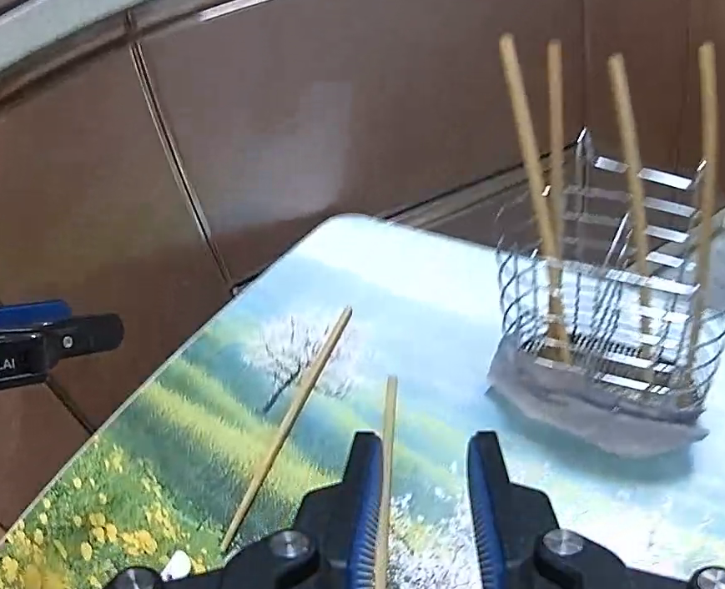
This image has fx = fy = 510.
Q: closer to camera: the point at (709, 495) or the point at (170, 30)? Use a full sentence.
A: Measured from the camera, the closer of the point at (709, 495) and the point at (170, 30) is the point at (709, 495).
Q: From the camera, how far is the point at (38, 246)? Use a full sentence.
A: The point at (38, 246) appears at a camera distance of 45 cm.
Q: Estimate how far from the lens the point at (687, 136) is. Use a full sentence.
A: The z-distance from the camera to the point at (687, 136) is 83 cm.
